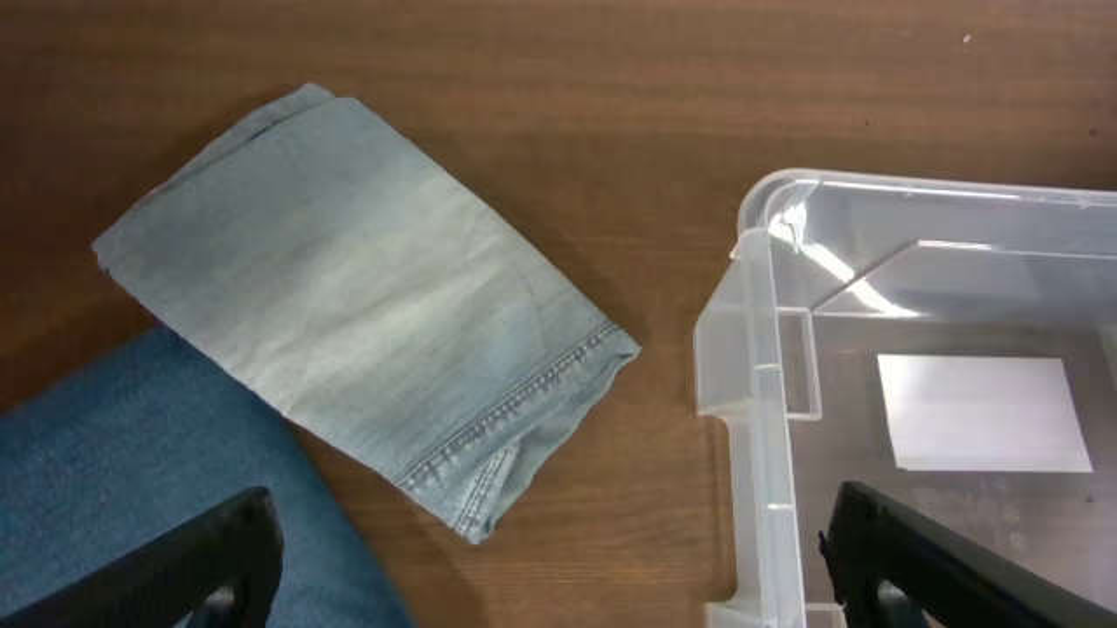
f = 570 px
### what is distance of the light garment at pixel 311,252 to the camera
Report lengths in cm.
Looks like 30.3 cm.

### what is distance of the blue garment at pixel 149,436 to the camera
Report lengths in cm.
Looks like 26.8 cm.

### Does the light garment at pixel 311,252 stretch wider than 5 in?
yes

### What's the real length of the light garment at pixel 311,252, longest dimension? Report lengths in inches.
I'd guess 9.9 in.

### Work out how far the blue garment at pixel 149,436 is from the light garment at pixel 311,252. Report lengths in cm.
I get 11.7 cm.

